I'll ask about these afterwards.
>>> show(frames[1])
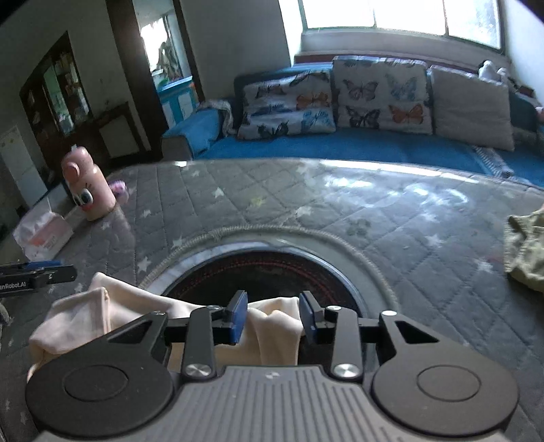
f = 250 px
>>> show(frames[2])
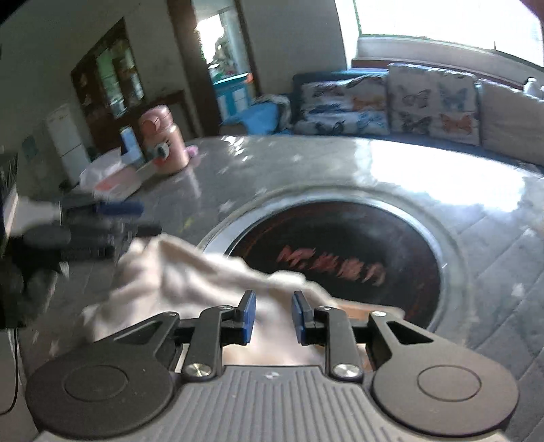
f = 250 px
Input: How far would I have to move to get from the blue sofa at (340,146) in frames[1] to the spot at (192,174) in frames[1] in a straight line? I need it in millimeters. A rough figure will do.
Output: 930mm
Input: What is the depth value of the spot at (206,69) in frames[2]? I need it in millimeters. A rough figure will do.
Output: 2213mm
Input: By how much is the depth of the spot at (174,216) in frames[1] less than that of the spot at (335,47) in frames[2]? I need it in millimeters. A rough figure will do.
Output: 1039mm
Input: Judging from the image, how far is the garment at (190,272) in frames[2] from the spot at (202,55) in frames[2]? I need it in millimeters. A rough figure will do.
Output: 2761mm
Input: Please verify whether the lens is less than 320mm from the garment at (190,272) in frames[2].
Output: Yes
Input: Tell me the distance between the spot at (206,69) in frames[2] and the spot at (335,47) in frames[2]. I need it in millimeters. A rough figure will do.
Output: 1450mm
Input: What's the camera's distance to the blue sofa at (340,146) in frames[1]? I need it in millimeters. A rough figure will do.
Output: 1196mm
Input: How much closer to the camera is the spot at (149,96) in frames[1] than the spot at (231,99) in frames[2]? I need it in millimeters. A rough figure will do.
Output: 894mm
